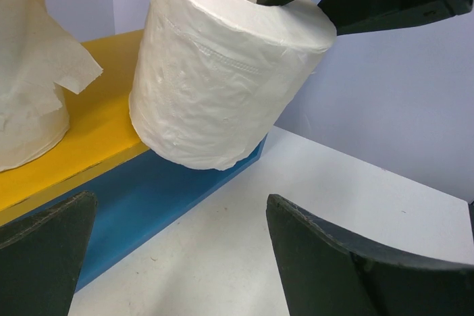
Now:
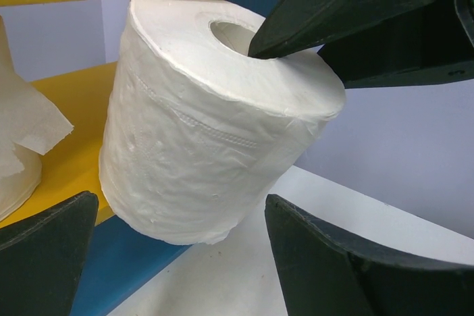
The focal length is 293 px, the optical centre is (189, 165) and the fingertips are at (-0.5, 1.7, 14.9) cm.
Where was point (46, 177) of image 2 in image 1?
[74, 124]
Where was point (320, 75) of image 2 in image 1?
[311, 21]
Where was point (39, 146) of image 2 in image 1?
[74, 86]
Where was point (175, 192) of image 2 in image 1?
[194, 116]
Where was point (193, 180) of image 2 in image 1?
[209, 104]
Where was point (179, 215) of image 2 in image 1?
[197, 138]
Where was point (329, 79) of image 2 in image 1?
[319, 25]
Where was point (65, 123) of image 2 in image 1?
[95, 66]
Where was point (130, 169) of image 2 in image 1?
[158, 99]
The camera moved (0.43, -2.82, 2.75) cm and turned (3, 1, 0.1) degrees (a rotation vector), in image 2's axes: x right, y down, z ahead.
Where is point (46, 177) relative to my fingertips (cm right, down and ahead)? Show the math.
Match in image 1: (74, 124)
Lens distortion: small
Corrected for the turn = (74, 124) rotated by (-3, -1, -0.1) degrees = (69, 140)
Disparity in y = 140 - 177 = -37 px
Pixels from centre = 140 - 165 = -25 px
Depth = (focal length * move down - pixels from centre * move ahead) / disparity = (293 * (-2.82) - (-25) * 2.75) / (-37) = (-826.26 - (-68.75)) / (-37) = -757.51 / (-37) = 20.5 cm
Right of the camera = (x - centre x) * depth / focal length = (46 - 189) * 20.5 / 293 = -10.0 cm
Down from the camera = (y - centre y) * depth / focal length = (177 - 165) * 20.5 / 293 = 0.8 cm
From the fingertips = (right, down, depth) - fingertips = (-10.0, 0.8, 20.5) - (-0.5, 1.7, 14.9) = (-9.5, -0.9, 5.6) cm
Between the fingers? no
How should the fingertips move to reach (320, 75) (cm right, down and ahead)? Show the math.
Match in image 1: (311, 21)
Lens distortion: small
Corrected for the turn = (311, 21) rotated by (-3, -1, -0.1) degrees = (302, 40)
Disparity in y = 40 - 75 = -35 px
Pixels from centre = 40 - 165 = -125 px
Depth = (focal length * move down - pixels from centre * move ahead) / disparity = (293 * (-2.82) - (-125) * 2.75) / (-35) = (-826.26 - (-343.75)) / (-35) = -482.51 / (-35) = 13.8 cm
Right of the camera = (x - centre x) * depth / focal length = (320 - 189) * 13.8 / 293 = 6.2 cm
Down from the camera = (y - centre y) * depth / focal length = (75 - 165) * 13.8 / 293 = -4.2 cm
From the fingertips = (right, down, depth) - fingertips = (6.2, -4.2, 13.8) - (-0.5, 1.7, 14.9) = (6.7, -5.9, -1.1) cm
Between the fingers? no
